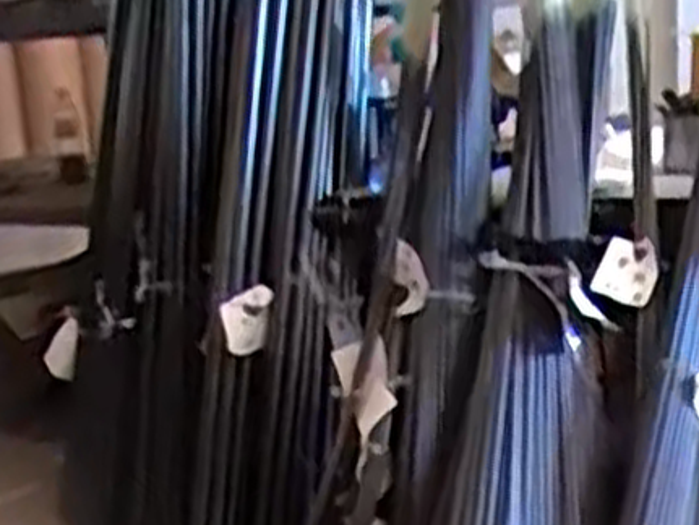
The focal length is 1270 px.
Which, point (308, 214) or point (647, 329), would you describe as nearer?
point (647, 329)

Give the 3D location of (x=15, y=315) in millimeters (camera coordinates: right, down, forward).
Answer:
(-608, 97, 2344)

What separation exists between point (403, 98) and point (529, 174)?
25.9cm

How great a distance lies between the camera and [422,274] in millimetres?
1658

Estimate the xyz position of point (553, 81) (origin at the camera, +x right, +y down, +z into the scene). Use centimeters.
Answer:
(26.4, -23.3, 163.8)

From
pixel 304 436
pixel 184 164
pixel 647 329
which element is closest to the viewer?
pixel 647 329

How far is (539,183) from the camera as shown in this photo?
1.609m

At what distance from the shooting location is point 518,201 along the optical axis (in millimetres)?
1640

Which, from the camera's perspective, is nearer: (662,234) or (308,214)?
(662,234)

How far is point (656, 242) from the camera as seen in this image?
1.560 metres

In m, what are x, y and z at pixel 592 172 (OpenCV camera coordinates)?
(0.317, -0.117, 1.647)

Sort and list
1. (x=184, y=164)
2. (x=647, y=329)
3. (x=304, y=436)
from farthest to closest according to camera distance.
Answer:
(x=184, y=164) > (x=304, y=436) > (x=647, y=329)

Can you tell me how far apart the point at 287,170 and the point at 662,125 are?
561mm

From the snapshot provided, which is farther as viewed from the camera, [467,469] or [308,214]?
[308,214]

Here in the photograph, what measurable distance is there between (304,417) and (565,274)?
0.473m

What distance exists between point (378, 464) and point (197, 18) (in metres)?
0.776

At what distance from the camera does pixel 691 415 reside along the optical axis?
1463 mm

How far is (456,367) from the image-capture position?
1.641 metres

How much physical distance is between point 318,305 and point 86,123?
1.080 m

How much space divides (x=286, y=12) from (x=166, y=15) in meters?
0.207

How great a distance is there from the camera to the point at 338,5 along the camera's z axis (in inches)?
76.75

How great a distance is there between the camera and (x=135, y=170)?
204.0 cm

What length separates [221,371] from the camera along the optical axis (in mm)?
1892
